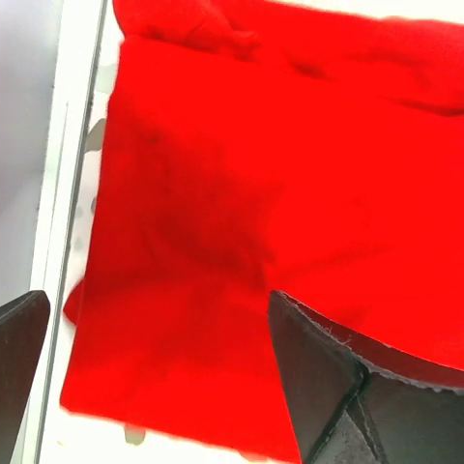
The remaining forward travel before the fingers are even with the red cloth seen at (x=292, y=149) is 72 mm.
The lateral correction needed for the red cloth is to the right.
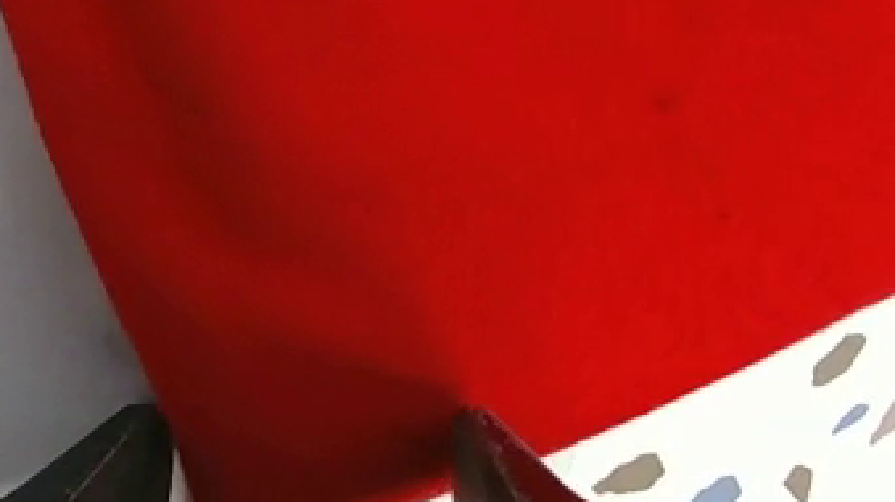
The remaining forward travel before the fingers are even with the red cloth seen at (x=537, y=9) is 37 mm.
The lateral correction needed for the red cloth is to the right.
